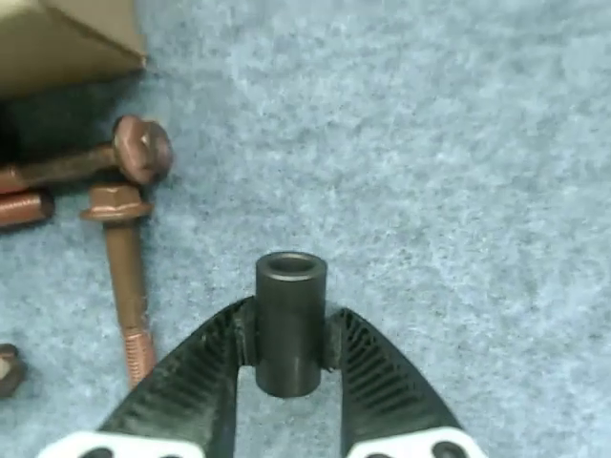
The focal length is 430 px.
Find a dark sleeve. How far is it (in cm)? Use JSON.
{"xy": [291, 287], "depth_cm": 10.6}
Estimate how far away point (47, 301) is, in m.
0.149
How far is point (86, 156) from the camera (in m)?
0.129
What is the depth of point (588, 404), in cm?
14.3
